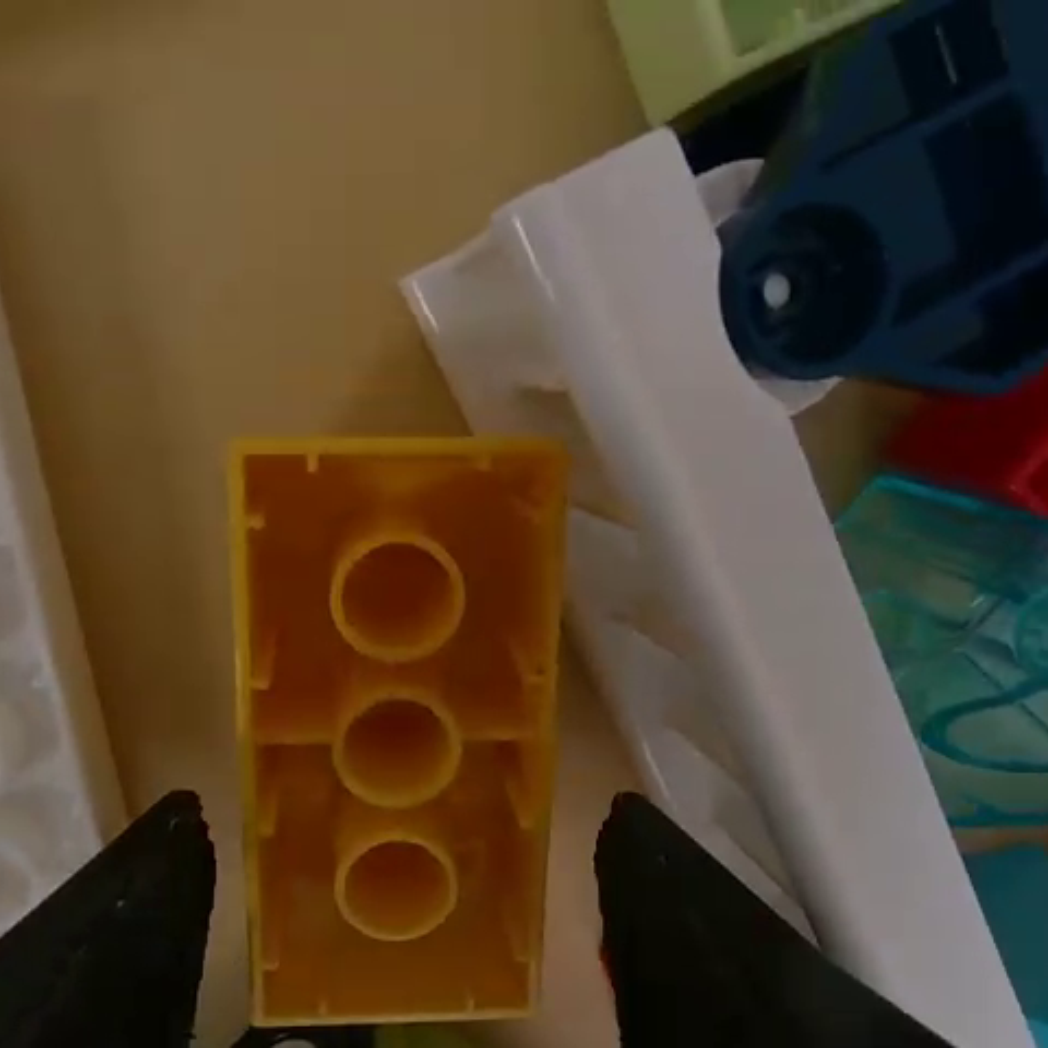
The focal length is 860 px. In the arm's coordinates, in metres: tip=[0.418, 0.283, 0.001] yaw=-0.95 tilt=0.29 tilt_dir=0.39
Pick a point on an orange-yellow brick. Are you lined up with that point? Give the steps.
Orange-yellow brick: at (398, 754)
Spot straight below the gripper: (402, 841)
Offset right in the image: about -0.001 m
Offset up in the image: about 0.013 m
Image right, in the arm's axes = (cos(yaw), sin(yaw)) = (cos(-0.95), sin(-0.95)) = (0.582, -0.813)
Image up, in the arm's axes = (-sin(yaw), cos(yaw)) = (0.813, 0.582)
Move = offset right * image right + offset up * image up = -0.001 * (0.582, -0.813) + 0.013 * (0.813, 0.582) = (0.010, 0.008) m
Target = tip + move = (0.418, 0.283) + (0.010, 0.008) = (0.428, 0.291) m
Length of the move = sqrt(0.010^2 + 0.008^2) = 0.013 m
Lined up (within 0.02 m)? 0.013 < 0.02, so yes
